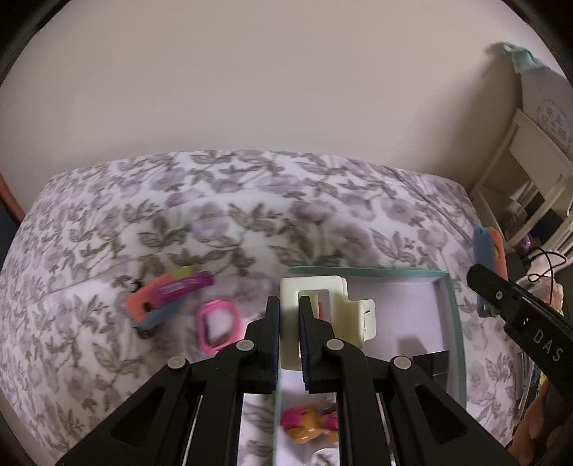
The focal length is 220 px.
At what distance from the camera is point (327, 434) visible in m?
0.143

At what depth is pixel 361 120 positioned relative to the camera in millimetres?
359

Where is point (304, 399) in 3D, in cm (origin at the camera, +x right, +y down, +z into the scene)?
(2.0, 16.1, 19.1)

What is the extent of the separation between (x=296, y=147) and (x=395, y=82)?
24.3 cm

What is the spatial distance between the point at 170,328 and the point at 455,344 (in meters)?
0.366

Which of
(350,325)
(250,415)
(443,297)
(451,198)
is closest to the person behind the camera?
(350,325)

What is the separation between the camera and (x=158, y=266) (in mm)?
264

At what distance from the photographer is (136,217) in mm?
312

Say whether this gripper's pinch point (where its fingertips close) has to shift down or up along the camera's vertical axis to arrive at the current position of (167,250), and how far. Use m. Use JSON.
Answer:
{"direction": "up", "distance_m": 0.029}

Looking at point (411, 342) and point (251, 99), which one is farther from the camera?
point (251, 99)

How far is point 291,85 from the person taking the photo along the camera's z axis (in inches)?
12.42

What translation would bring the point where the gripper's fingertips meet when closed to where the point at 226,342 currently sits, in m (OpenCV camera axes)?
(-0.065, 0.072, 0.094)

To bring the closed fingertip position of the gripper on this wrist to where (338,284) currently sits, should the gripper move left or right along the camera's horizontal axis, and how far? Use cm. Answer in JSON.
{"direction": "right", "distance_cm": 2.9}

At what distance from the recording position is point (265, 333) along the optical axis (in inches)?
3.42

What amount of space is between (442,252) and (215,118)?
19.02 inches

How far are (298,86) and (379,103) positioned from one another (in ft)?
0.515

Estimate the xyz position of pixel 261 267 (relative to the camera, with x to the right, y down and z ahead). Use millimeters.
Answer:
(-30, 27, 277)

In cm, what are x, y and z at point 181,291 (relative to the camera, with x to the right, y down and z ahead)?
(-11.7, 5.1, 22.4)

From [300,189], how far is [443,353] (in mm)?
317

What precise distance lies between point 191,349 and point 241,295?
9.0 centimetres

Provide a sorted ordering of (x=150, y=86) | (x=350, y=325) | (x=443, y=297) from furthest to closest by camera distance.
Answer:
(x=150, y=86) > (x=443, y=297) > (x=350, y=325)

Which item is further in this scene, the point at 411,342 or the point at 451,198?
the point at 451,198

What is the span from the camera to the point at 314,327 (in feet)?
0.297

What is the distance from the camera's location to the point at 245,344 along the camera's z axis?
0.077 m

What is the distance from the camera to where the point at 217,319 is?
0.779ft

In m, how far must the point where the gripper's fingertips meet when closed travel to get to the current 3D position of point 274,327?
0.040
